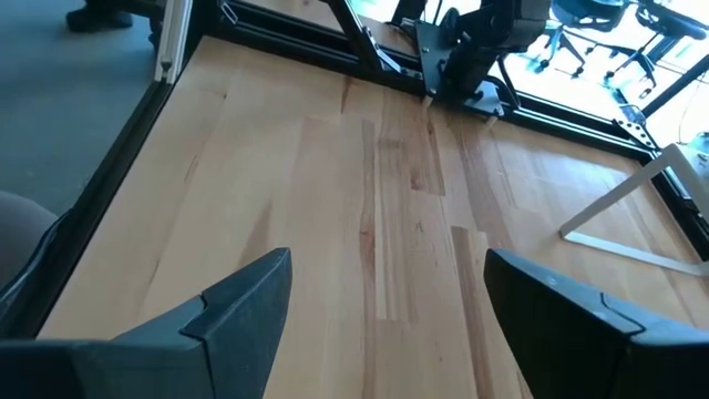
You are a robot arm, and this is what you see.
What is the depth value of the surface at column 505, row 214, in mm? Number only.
436
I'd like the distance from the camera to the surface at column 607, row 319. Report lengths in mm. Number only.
64
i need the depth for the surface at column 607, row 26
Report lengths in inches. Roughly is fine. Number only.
103
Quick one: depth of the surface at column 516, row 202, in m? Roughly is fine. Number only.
0.46
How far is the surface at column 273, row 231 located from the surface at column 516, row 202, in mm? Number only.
308
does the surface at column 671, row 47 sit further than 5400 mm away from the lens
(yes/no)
No
